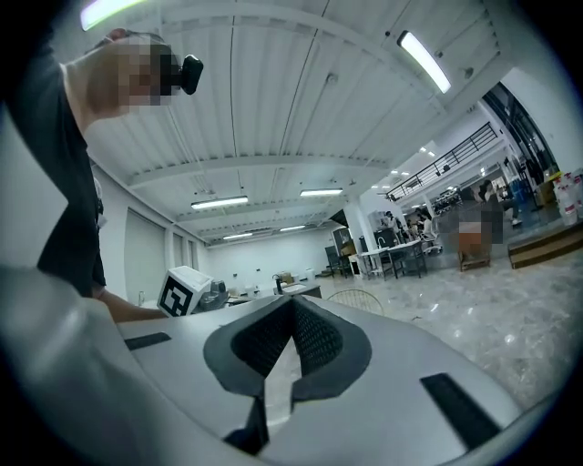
**Can you tell how far pixel (x=194, y=257) is from the camera in feet?**
14.6 ft.

**Can you tell how far pixel (x=260, y=179) is from the camera in feet?**
9.3 ft.

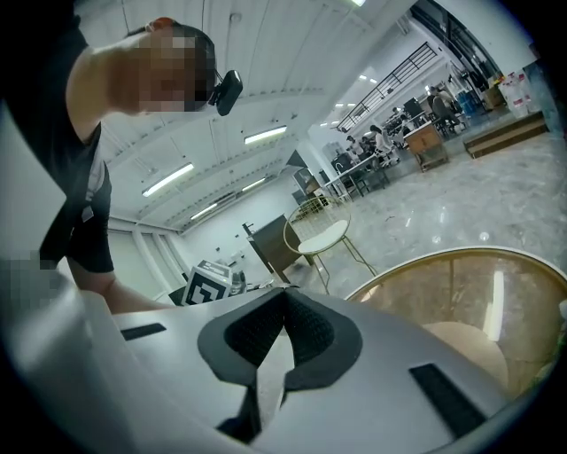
**Can you tell how far pixel (x=219, y=240) is from the camera in feet?**
15.5 ft.

**Can you tell how far pixel (x=205, y=238) is from the camera in feet?**
15.2 ft.

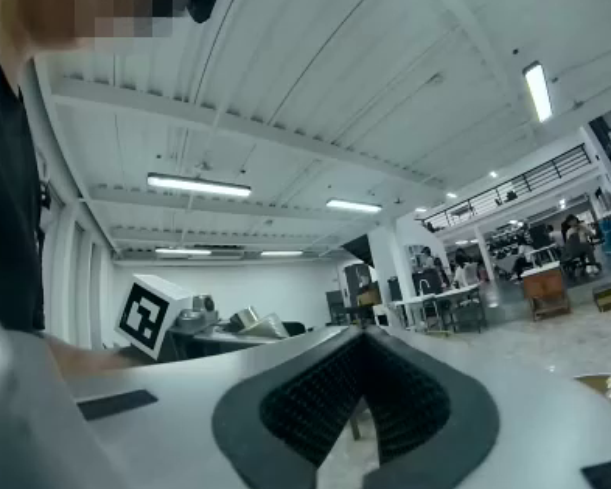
**Can you tell how far pixel (x=397, y=87) is from the camera in feet?**
5.9 ft.

**Can you tell how far pixel (x=380, y=255) is from the camera in feet?**
17.7 ft.

